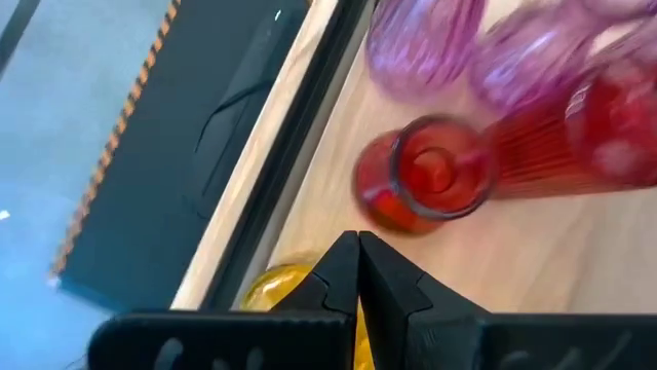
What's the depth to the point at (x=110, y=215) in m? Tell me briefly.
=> Roughly 1.125m.
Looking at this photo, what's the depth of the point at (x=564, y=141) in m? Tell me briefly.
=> Approximately 0.130m.
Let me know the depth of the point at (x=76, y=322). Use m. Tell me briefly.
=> The camera is 1.130m from the point at (x=76, y=322).
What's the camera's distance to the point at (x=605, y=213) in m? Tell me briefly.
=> Estimated at 0.247m.
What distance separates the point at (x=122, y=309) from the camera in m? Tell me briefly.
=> It's roughly 1.091m from the lens.
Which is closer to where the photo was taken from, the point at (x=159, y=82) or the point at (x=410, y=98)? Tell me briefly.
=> the point at (x=410, y=98)
